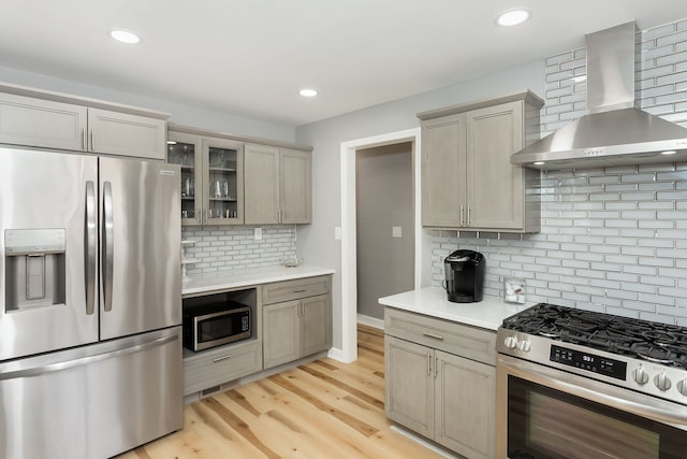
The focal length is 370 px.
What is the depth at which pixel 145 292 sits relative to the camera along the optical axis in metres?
2.46

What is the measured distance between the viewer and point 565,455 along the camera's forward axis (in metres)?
1.81

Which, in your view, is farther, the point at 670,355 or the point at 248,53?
the point at 248,53

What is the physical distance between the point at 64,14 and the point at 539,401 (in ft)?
10.3

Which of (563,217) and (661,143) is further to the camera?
(563,217)

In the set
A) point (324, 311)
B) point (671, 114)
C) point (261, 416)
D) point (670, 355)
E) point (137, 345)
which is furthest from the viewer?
point (324, 311)

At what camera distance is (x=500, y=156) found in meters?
2.42

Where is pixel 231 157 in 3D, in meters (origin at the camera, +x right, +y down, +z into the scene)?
(-1.10, -0.70, 3.62)

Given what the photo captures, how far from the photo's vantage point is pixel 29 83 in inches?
105

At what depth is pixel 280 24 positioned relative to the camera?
204 cm

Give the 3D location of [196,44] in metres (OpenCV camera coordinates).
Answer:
(-0.89, -1.12, 2.26)

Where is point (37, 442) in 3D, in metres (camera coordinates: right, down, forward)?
(-1.72, 1.19, 2.08)

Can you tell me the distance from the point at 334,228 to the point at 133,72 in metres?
2.25

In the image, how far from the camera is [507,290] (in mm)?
2543

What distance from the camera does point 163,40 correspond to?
7.22 ft

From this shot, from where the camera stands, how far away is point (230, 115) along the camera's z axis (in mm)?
3830

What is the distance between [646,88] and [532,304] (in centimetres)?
144

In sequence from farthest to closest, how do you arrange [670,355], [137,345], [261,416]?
[261,416], [137,345], [670,355]

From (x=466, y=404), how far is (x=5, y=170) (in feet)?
9.48

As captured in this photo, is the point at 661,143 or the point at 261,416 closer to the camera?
the point at 661,143

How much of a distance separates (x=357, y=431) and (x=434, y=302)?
1.09 metres

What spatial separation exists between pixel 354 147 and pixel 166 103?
5.95 ft

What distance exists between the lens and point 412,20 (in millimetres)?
2012
